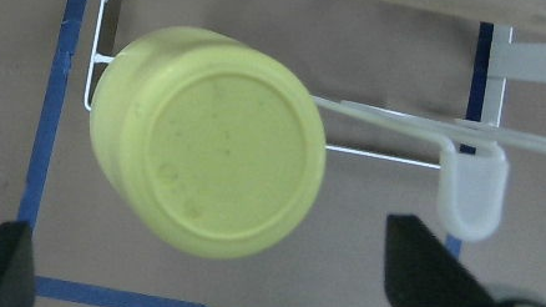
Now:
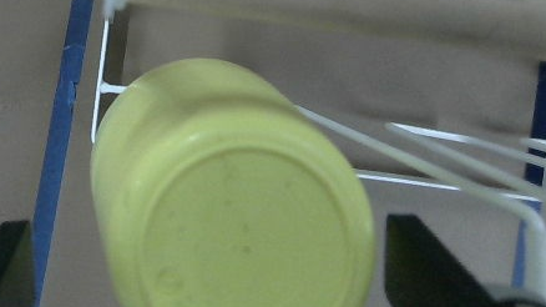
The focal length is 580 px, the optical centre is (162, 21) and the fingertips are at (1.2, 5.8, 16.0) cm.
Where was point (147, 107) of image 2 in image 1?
[149, 52]
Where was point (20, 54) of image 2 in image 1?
[22, 26]
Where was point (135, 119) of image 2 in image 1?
[139, 60]
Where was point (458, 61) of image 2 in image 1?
[406, 52]
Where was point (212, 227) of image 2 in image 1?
[202, 133]
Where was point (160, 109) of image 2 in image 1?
[160, 51]
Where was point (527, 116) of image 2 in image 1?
[463, 101]
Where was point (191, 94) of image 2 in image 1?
[185, 40]
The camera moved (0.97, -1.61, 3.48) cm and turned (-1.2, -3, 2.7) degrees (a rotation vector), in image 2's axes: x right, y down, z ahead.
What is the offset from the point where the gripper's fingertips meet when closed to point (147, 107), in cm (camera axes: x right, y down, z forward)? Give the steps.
Same point in image 1: (149, 52)
Lens distortion: small
With the camera's turn undone = (149, 52) rotated by (1.2, 3, -2.7) degrees = (181, 40)
Disparity in y = 40 − 107 = -67 px
Pixels from centre = 40 − 21 = 19 px
Depth = (focal length × move down − pixels from centre × move ahead) ÷ disparity = (580 × (-1.61) − 19 × 3.48) ÷ (-67) = (-933.8 − 66.12) ÷ (-67) = -999.92 ÷ (-67) = 14.9 cm
Right of the camera = (x − centre x) × depth ÷ focal length = (147 − 162) × 14.9 ÷ 580 = -0.4 cm
Down from the camera = (y − centre y) × depth ÷ focal length = (107 − 21) × 14.9 ÷ 580 = 2.2 cm
Offset = (right, down, depth) − fingertips = (-0.4, 2.2, 14.9) − (1.2, 5.8, 16.0) = (-1.6, -3.6, -1.1) cm
Between the fingers? no
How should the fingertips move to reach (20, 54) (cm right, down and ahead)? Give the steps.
Same point in image 1: (22, 26)
Lens distortion: small
With the camera's turn undone = (22, 26) rotated by (1.2, 3, -2.7) degrees = (54, 20)
Disparity in x = 54 − 20 = 34 px
Pixels from centre = 54 − 162 = -108 px
Depth = (focal length × move right − pixels from centre × move ahead) ÷ disparity = (580 × 0.97 − (-108) × 3.48) ÷ 34 = (562.6 − (-375.84)) ÷ 34 = 938.44 ÷ 34 = 27.6 cm
Right of the camera = (x − centre x) × depth ÷ focal length = (20 − 162) × 27.6 ÷ 580 = -6.8 cm
Down from the camera = (y − centre y) × depth ÷ focal length = (54 − 21) × 27.6 ÷ 580 = 1.6 cm
Offset = (right, down, depth) − fingertips = (-6.8, 1.6, 27.6) − (1.2, 5.8, 16.0) = (-8.0, -4.2, 11.6) cm
Between the fingers? no
